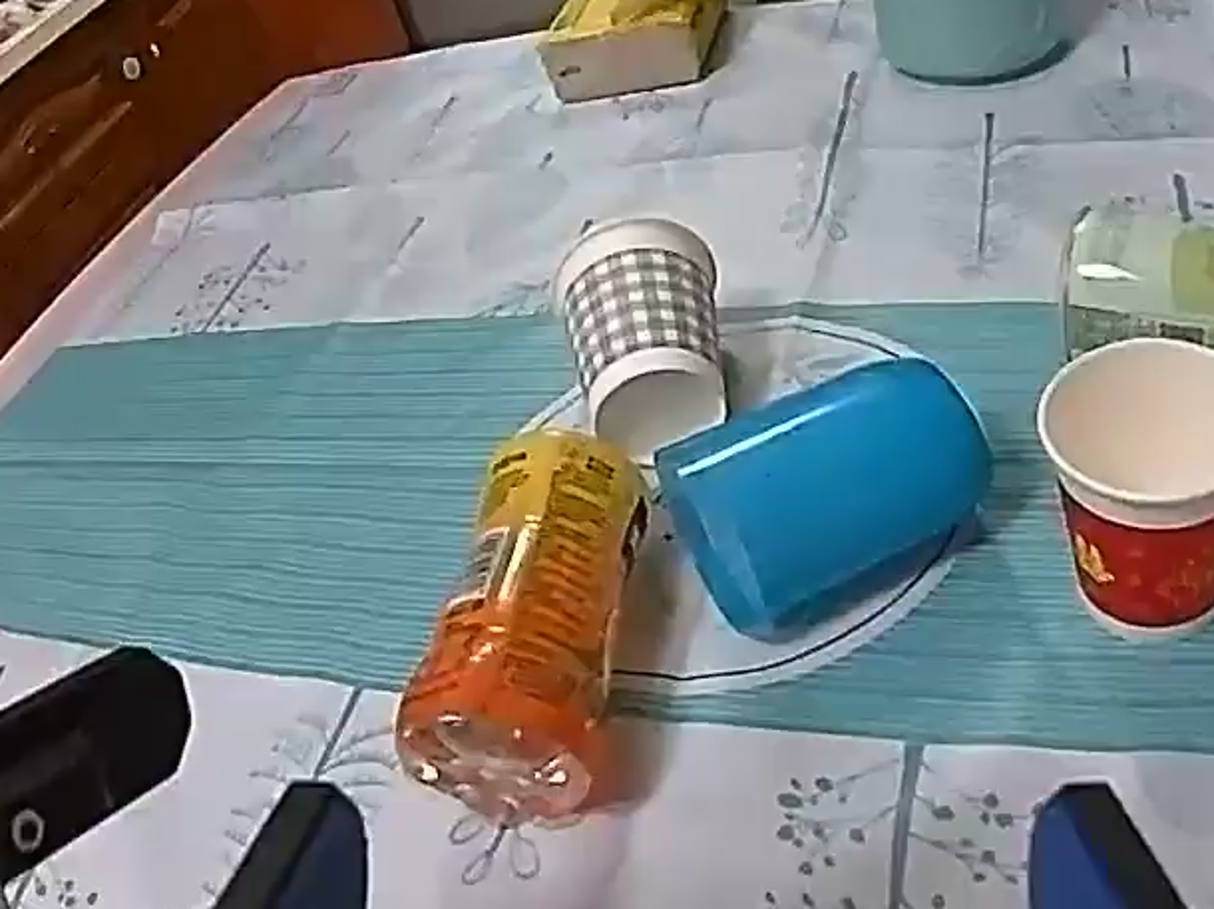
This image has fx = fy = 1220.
Query: To get to the orange bottle, does the red paper cup seen at 1151,434 need to travel up or down in the frame?
Result: down
Query: Is the orange bottle wider than what fits between fingers that open to 0.04 m? Reply YES or NO.
Result: YES
Query: So if the orange bottle seen at 498,723 were to go to where the blue plastic cup seen at 809,498 is, what's that move in the camera's left/right, up/down and forward/back?
Result: 0.093 m right, 0.064 m up, 0.046 m forward
Query: To reach the red paper cup seen at 1151,434, which way would the blue plastic cup seen at 809,498 need to slide across the image, right or left?
Result: right
